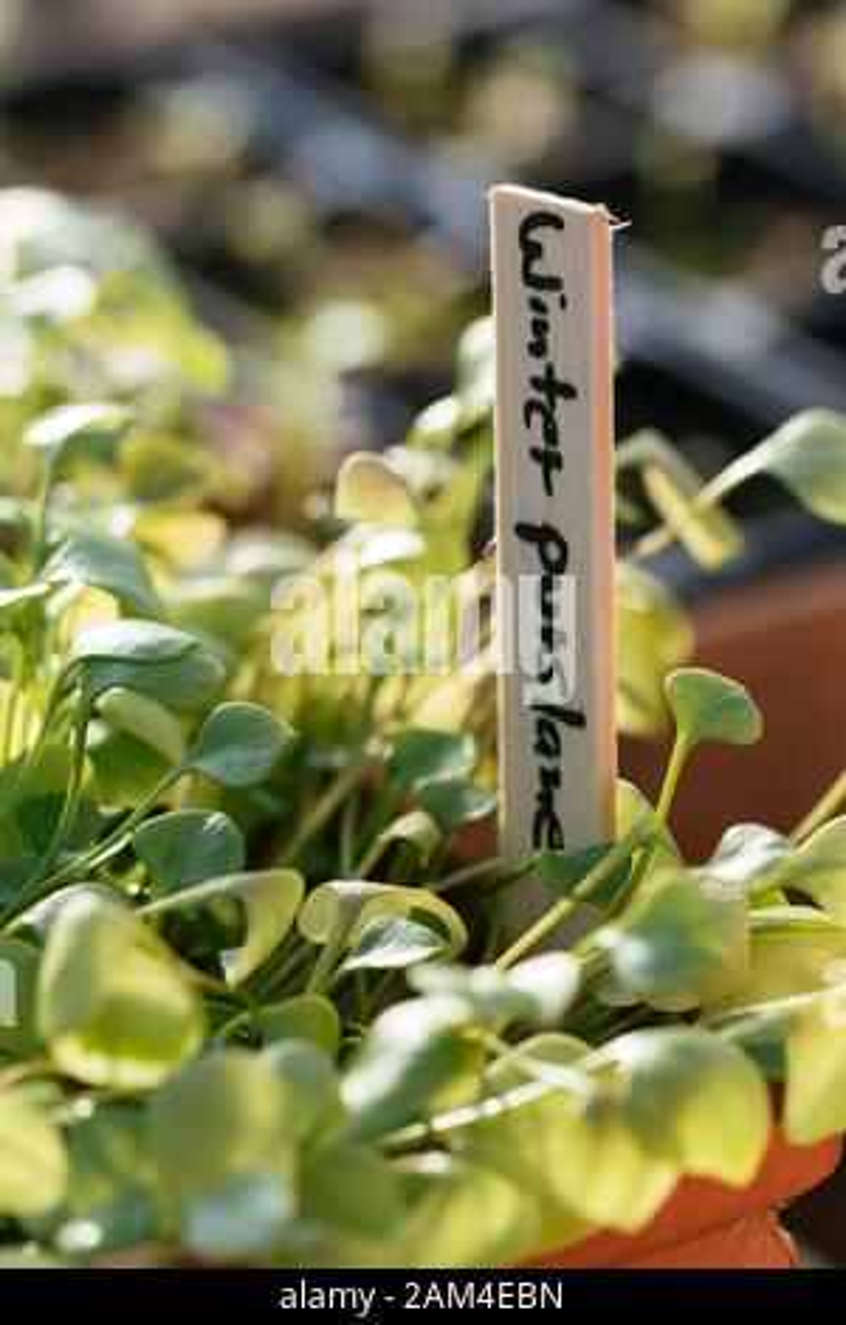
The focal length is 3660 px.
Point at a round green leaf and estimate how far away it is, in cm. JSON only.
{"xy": [114, 999], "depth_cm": 46.6}
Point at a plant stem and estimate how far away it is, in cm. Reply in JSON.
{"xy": [69, 799], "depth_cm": 54.2}
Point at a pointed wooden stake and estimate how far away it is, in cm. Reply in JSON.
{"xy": [554, 525], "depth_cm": 55.1}
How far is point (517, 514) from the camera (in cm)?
55.5
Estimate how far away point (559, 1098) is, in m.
0.483
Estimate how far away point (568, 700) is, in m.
0.559
